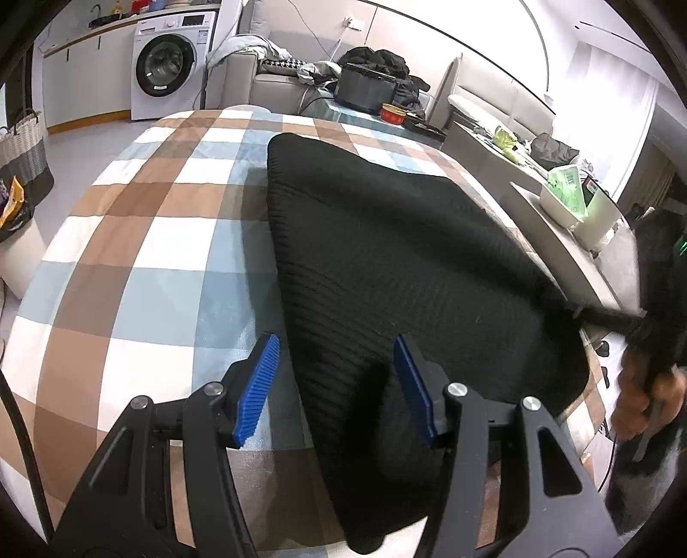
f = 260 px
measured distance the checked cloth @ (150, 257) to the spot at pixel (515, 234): 56.3 centimetres
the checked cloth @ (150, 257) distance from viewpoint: 19.4 centimetres
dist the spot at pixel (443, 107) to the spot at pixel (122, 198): 343.8 centimetres
